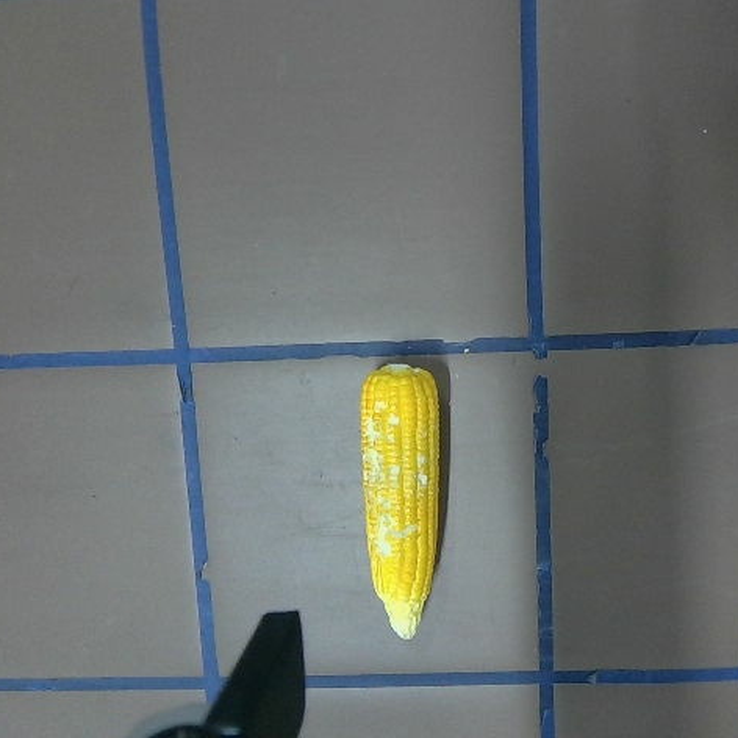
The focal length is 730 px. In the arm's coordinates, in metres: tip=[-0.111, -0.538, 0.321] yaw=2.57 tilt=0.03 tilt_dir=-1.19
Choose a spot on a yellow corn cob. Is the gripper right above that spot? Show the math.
Yellow corn cob: pixel (401, 429)
Spot straight below the gripper: (496, 403)
Gap right in the image: about -0.059 m
Gap up in the image: about -0.007 m
Image right, in the arm's axes = (cos(yaw), sin(yaw)) = (cos(2.57), sin(2.57)) = (-0.841, 0.541)
Image up, in the arm's axes = (-sin(yaw), cos(yaw)) = (-0.541, -0.841)
Move = gap right * image right + gap up * image up = -0.059 * (-0.841, 0.541) + (-0.007) * (-0.541, -0.841) = (0.053, -0.026) m
Target = tip + move = (-0.111, -0.538) + (0.053, -0.026) = (-0.058, -0.564) m
Distance to move = sqrt(0.053^2 + (-0.026)^2) = 0.059 m
Lined up (within 0.02 m)? 0.059 >= 0.02, so no
